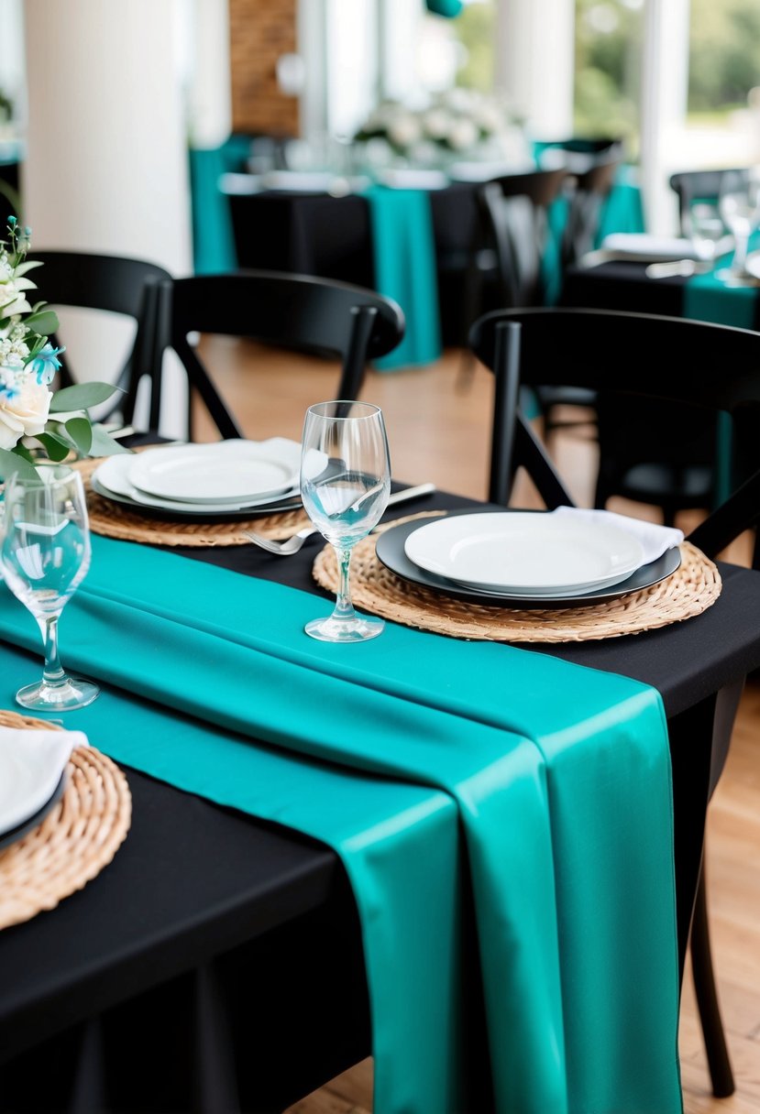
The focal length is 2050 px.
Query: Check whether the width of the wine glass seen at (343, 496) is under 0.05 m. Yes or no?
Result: no
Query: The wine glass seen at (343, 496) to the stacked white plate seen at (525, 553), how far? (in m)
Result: 0.24
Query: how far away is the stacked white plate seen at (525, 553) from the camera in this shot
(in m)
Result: 1.92
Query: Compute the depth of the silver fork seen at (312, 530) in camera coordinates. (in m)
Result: 2.03
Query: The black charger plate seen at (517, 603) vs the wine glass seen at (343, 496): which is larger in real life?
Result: black charger plate
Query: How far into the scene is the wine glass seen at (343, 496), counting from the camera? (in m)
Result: 1.76
